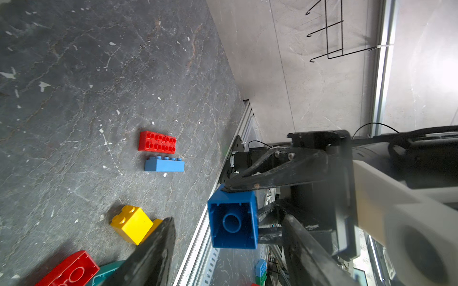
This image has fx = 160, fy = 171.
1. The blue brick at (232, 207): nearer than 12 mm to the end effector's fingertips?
No.
